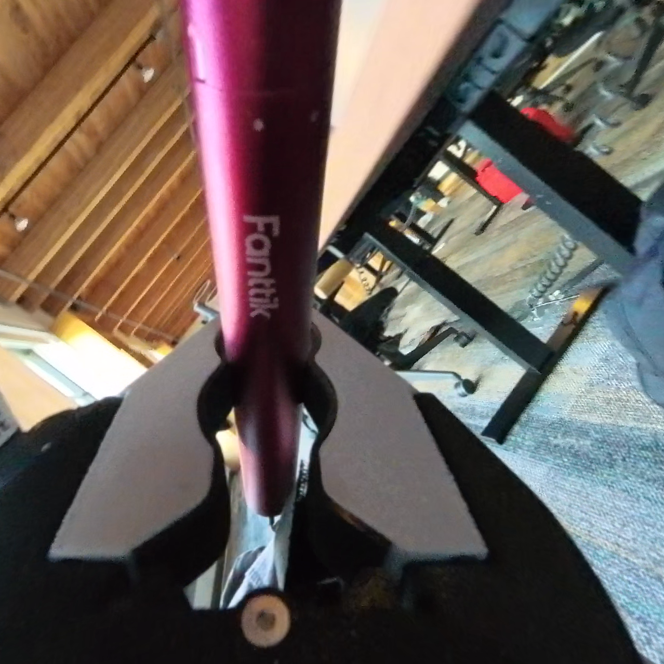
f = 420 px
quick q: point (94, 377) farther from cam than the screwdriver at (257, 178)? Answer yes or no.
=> yes
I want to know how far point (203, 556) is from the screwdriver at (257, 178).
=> Approximately 65 millimeters.
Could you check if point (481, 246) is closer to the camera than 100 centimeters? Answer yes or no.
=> no
